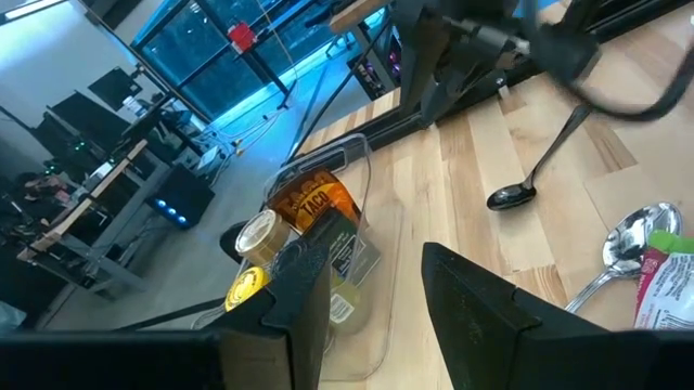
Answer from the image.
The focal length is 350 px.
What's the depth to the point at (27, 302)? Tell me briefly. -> The point at (27, 302) appears at a camera distance of 3570 millimetres.
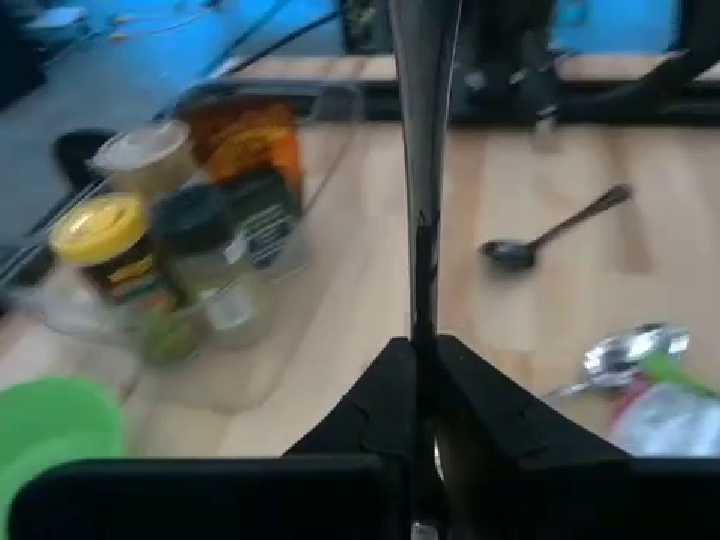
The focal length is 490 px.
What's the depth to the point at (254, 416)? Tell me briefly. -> The point at (254, 416) appears at a camera distance of 301 millimetres.
